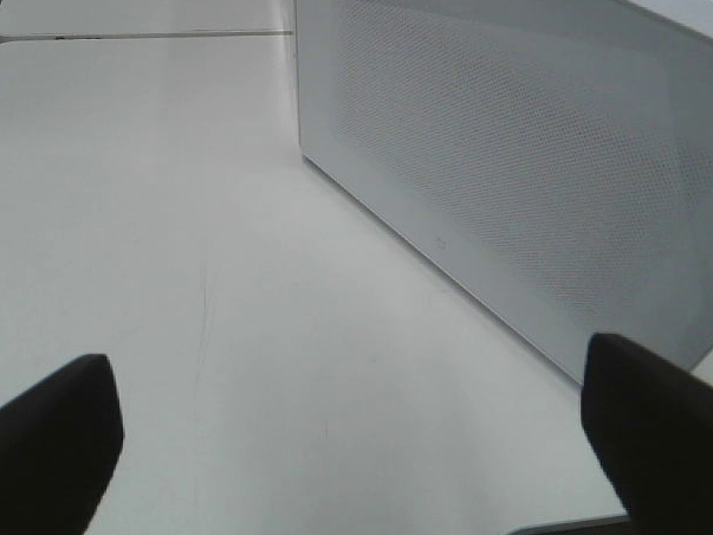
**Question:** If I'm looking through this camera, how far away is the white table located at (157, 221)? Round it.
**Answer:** 0.50 meters

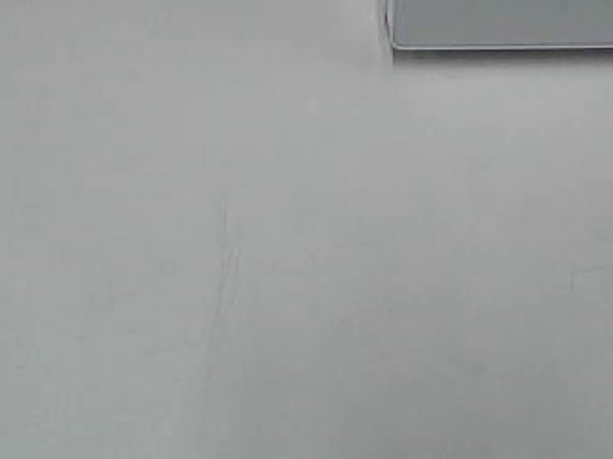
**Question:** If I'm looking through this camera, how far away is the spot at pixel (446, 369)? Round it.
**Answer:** 0.42 meters

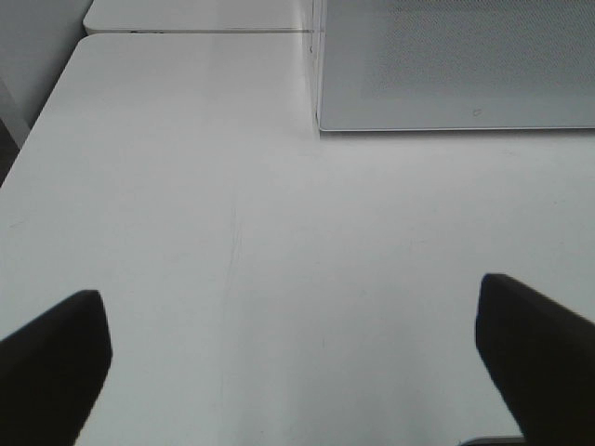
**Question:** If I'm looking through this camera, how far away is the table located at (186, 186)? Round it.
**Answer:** 0.50 meters

